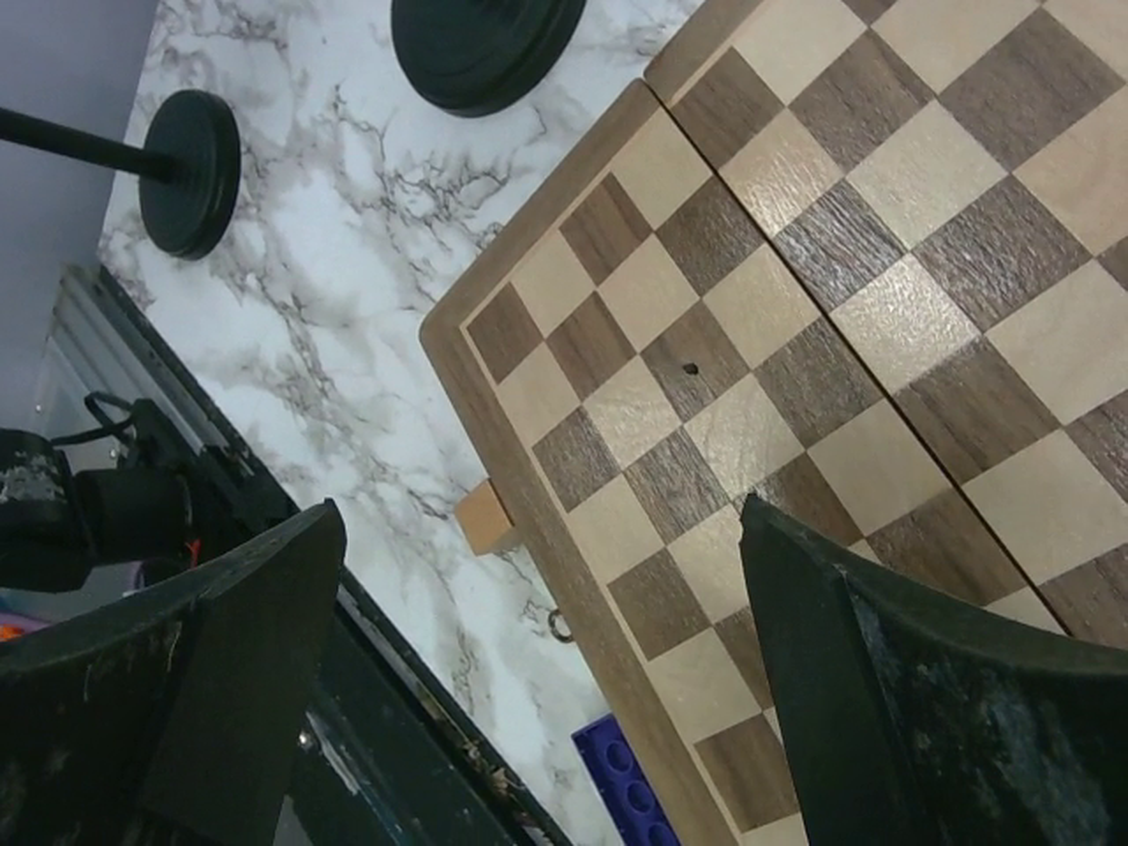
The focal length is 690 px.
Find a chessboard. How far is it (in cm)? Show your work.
Location: (640, 365)
Edges: (535, 559), (956, 337)
Size in pixels = √((956 - 535)² + (559 - 337)²) = 476 px
True size ≈ 16.6 cm
Distance = focal length × true size / size in pixels = 690 × 16.6 / 476 = 24.1 cm
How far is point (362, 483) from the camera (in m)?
0.376
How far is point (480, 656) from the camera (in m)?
0.327
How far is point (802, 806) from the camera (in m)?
0.109
